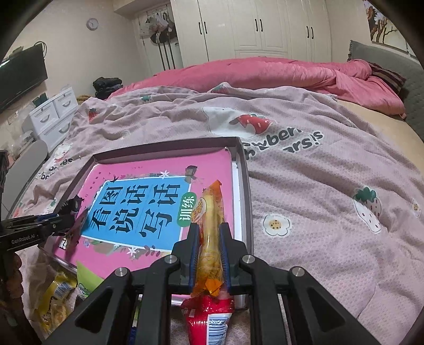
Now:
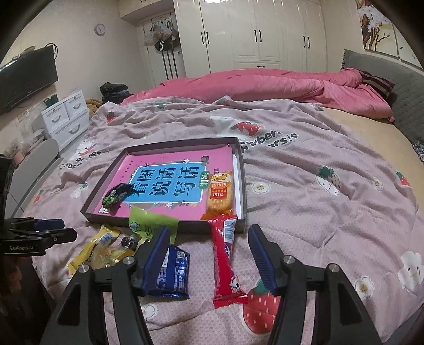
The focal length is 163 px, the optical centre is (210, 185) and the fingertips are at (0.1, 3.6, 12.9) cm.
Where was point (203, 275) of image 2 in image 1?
out of view
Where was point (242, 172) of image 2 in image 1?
[247, 193]
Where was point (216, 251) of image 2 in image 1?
out of view
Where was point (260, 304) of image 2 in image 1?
out of view
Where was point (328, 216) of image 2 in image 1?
[370, 274]
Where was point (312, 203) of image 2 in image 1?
[352, 254]
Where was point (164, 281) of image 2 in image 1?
out of view
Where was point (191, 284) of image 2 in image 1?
out of view
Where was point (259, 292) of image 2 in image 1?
out of view
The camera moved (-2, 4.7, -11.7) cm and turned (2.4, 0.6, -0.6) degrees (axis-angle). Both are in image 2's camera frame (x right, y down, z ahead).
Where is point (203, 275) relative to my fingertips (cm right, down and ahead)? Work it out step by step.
Same point in image 1: out of view, so can't triangulate
Depth ≈ 18.1 cm
Right of the camera ≈ -0.9 cm
Down from the camera ≈ 11.1 cm
Offset = (right, down, depth) - fingertips = (-0.9, 11.1, 18.1) - (0.1, 3.6, 12.9) = (-1.0, 7.5, 5.2) cm
Between the fingers? no
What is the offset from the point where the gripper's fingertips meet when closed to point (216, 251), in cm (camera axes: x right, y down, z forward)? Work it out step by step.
Same point in image 1: out of view, so can't triangulate
Depth ≈ 17.4 cm
Right of the camera ≈ 0.7 cm
Down from the camera ≈ 7.4 cm
Offset = (right, down, depth) - fingertips = (0.7, 7.4, 17.4) - (0.1, 3.6, 12.9) = (0.6, 3.8, 4.5) cm
Between the fingers? no
